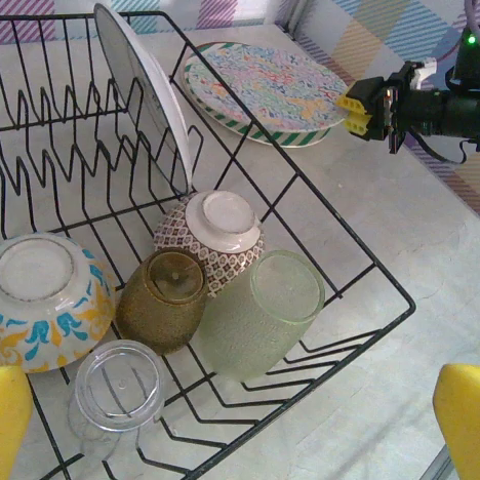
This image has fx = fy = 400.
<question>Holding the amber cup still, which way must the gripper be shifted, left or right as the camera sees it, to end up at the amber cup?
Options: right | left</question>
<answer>left</answer>
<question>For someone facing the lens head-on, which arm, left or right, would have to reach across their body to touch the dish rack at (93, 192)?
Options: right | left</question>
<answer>left</answer>
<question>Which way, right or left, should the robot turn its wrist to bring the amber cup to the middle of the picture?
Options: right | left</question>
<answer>left</answer>
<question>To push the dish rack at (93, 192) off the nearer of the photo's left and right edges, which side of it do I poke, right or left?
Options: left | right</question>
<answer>right</answer>
